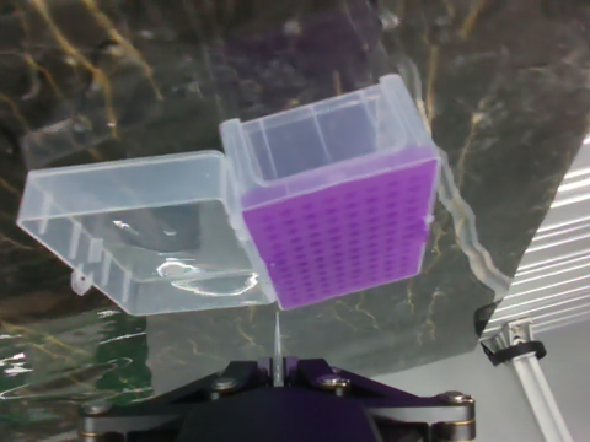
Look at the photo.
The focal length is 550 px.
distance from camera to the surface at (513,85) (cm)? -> I'd say 26.2 cm.
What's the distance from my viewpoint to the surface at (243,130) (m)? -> The depth is 0.235 m.
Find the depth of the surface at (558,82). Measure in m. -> Roughly 0.269 m.
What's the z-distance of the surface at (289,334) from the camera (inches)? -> Roughly 20.1 in.
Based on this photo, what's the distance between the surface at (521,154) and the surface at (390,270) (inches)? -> 4.1 in
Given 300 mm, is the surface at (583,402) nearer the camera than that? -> no
